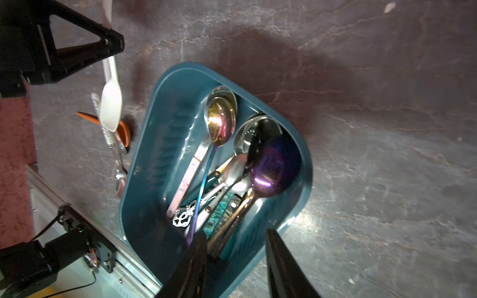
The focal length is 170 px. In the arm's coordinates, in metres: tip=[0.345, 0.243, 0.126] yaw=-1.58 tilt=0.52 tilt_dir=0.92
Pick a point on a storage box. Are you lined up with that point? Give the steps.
Storage box: at (159, 144)
Where the gripper would land: (266, 193)
Offset right in the picture ≈ -0.134 m
Offset up in the picture ≈ 0.033 m
Picture right, in the arm's axes = (cos(yaw), sin(yaw)) = (cos(-1.58), sin(-1.58)) = (-0.009, -1.000)
Picture up, in the arm's axes = (-sin(yaw), cos(yaw)) = (1.000, -0.009)
Move = offset right × picture right + offset up × picture up = -0.134 × (-0.009, -1.000) + 0.033 × (1.000, -0.009) = (0.034, 0.134) m
Goal = tip + move = (0.345, 0.243) + (0.034, 0.134) = (0.379, 0.377) m
Length of the move = √(0.034² + 0.134²) = 0.138 m
Lined up (within 0.02 m)? 0.138 ≥ 0.02, so no
